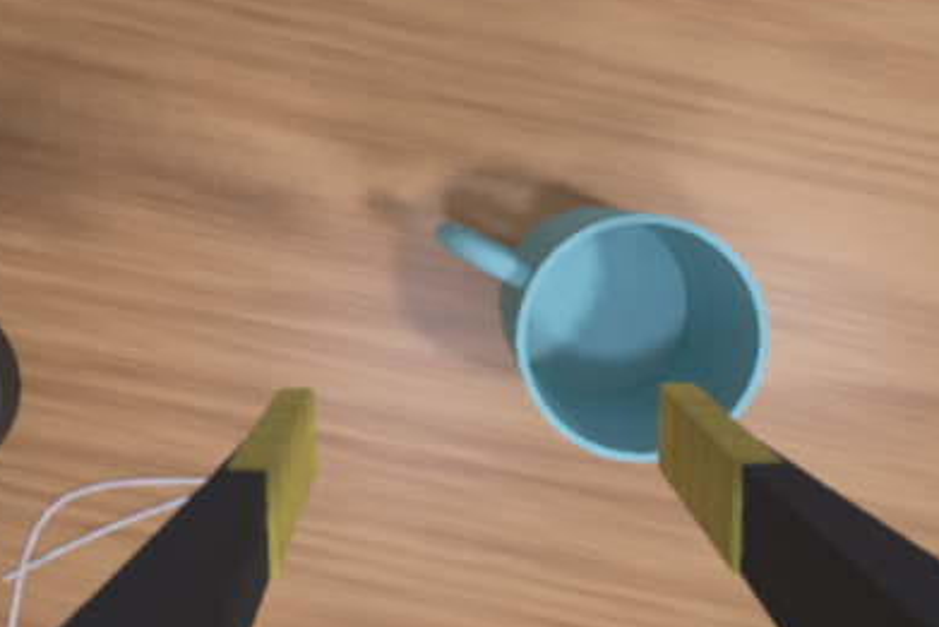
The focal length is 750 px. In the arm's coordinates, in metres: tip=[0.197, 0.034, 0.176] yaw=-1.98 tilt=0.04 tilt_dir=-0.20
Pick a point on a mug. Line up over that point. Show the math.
Mug: pixel (623, 320)
Spot straight below the gripper: (462, 299)
Error right in the picture: about 0.072 m
Error up in the picture: about -0.010 m
Picture right, in the arm's axes = (cos(yaw), sin(yaw)) = (cos(-1.98), sin(-1.98)) = (-0.398, -0.917)
Picture up, in the arm's axes = (-sin(yaw), cos(yaw)) = (0.917, -0.398)
Move = error right * picture right + error up * picture up = 0.072 * (-0.398, -0.917) + (-0.010) * (0.917, -0.398) = (-0.038, -0.062) m
New position = tip + move = (0.197, 0.034) + (-0.038, -0.062) = (0.159, -0.028) m
Length of the move = sqrt((-0.038)^2 + (-0.062)^2) = 0.073 m
Lined up before moving (within 0.02 m)? 0.073 >= 0.02, so no
